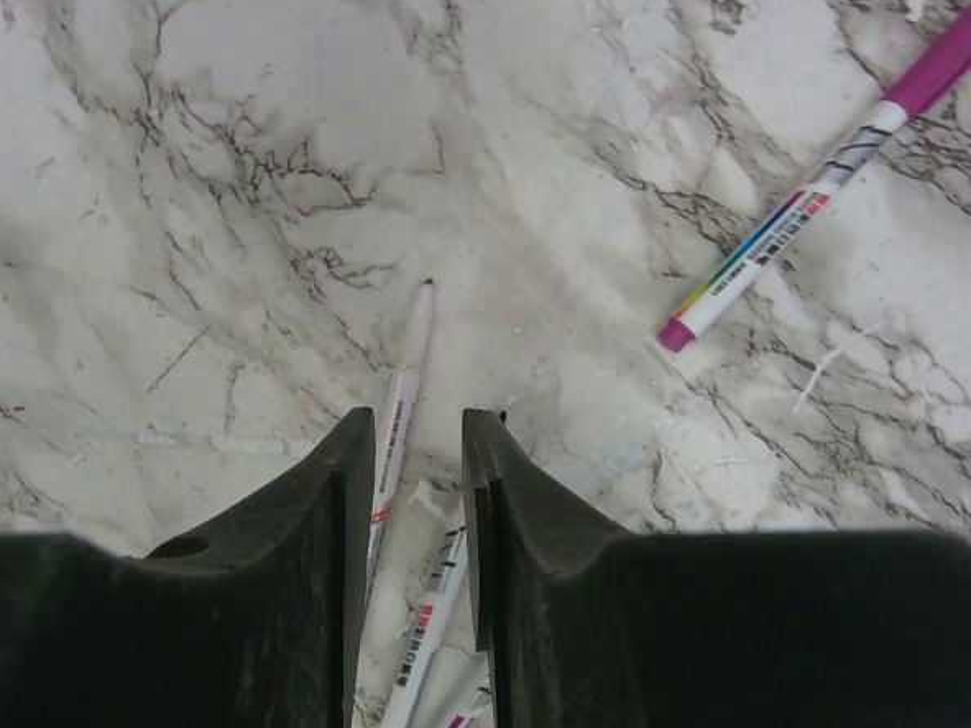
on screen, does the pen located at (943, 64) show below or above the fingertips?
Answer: The pen located at (943, 64) appears above the fingertips in the shot.
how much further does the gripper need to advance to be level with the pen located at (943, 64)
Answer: About 10 centimeters.
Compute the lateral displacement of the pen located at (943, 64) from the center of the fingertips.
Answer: 16 centimeters to the right, more or less.
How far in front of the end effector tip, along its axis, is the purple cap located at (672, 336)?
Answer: 5 centimeters.
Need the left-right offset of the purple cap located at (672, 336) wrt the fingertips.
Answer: 8 centimeters to the right or so.
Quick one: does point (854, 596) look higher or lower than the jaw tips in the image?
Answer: Point (854, 596) is lower in the image.
